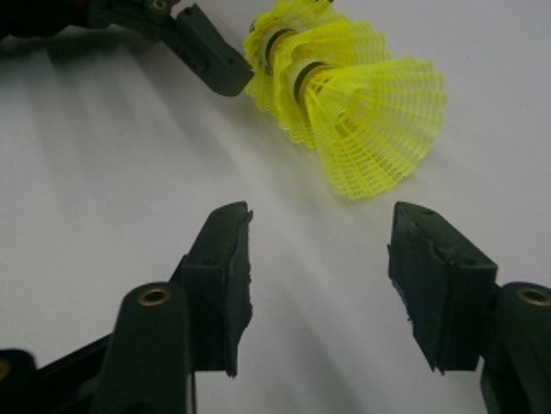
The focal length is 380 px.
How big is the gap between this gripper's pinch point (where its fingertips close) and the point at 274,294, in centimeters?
5.2

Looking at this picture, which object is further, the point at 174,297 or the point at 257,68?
the point at 257,68

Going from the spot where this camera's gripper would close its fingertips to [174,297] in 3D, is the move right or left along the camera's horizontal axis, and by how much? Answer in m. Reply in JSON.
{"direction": "left", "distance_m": 0.031}

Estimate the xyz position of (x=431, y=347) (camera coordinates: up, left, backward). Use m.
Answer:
(-0.029, -0.032, -0.076)

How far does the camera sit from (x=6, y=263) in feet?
0.555

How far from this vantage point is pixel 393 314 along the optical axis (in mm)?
145

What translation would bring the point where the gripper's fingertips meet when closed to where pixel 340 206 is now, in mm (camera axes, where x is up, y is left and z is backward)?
(7, -18, -66)

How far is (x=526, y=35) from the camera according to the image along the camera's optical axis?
0.257 meters

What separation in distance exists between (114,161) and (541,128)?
235mm

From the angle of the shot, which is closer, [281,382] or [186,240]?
[281,382]

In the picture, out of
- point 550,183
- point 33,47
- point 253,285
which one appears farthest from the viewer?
point 33,47

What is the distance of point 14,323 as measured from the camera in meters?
0.152

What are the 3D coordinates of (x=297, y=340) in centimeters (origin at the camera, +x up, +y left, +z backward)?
(-5.0, -0.8, -14.1)

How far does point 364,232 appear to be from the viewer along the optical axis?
168 millimetres

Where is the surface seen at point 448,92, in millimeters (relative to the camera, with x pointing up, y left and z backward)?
(70, -106, -224)

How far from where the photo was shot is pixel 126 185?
193 millimetres

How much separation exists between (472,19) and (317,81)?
18.6 cm

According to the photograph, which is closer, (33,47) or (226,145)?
(226,145)

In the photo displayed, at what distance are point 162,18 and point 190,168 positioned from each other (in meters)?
0.072

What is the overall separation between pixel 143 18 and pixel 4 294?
135mm

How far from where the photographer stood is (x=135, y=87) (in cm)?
24.3

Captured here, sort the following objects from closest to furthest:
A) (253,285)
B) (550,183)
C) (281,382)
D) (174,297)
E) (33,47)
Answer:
(174,297), (281,382), (253,285), (550,183), (33,47)

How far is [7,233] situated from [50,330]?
60mm

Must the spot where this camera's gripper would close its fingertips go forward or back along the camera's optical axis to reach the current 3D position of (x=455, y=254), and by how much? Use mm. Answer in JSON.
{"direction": "back", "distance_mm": 40}

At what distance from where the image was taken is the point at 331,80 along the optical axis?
16.5 cm

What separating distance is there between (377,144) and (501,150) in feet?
0.225

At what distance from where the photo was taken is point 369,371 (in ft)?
0.437
